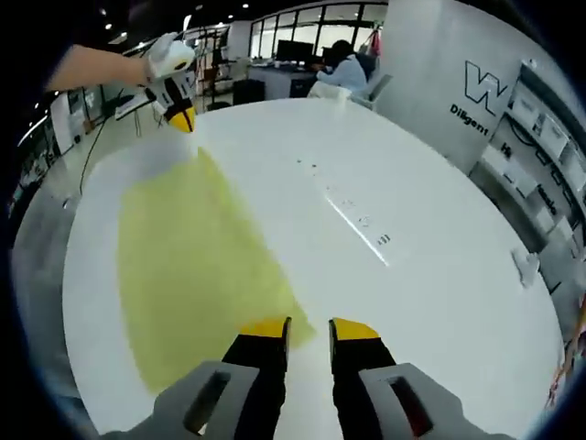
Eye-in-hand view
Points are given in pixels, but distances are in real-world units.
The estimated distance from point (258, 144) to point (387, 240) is 13.4 inches.
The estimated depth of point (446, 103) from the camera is 54.2 inches.
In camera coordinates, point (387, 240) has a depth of 11.1 inches.
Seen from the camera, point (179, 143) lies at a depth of 15.7 inches.
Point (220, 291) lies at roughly 7.8 inches from the camera.
